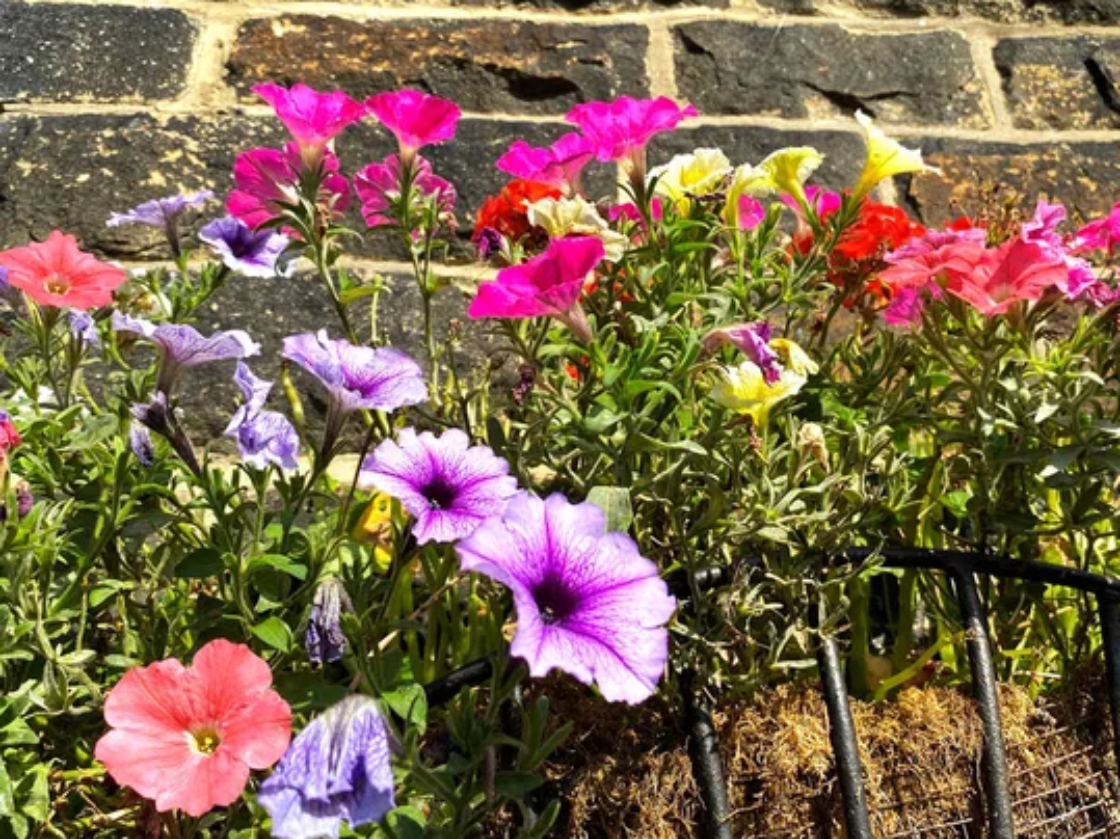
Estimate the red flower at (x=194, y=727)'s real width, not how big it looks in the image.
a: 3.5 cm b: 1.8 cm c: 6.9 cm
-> c: 6.9 cm
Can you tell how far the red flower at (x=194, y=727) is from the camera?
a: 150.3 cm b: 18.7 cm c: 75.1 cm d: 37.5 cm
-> c: 75.1 cm
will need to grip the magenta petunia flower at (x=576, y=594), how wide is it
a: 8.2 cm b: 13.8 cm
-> a: 8.2 cm
